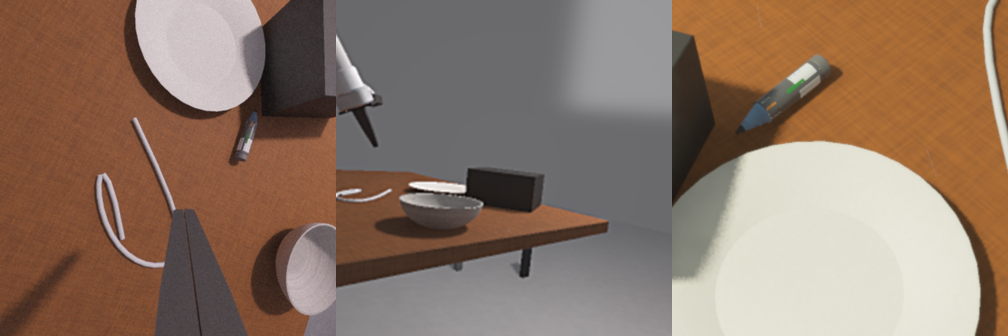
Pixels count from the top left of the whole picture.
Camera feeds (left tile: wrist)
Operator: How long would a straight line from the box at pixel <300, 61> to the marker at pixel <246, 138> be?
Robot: They're about 12 cm apart.
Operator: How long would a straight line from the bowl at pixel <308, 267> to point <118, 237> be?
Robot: They're about 36 cm apart.
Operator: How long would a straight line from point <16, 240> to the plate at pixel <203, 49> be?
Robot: They're about 34 cm apart.
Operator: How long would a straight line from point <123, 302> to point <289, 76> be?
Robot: They're about 38 cm apart.
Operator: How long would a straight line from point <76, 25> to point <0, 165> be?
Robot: They're about 18 cm apart.
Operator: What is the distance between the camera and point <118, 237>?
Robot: Its depth is about 22 cm.
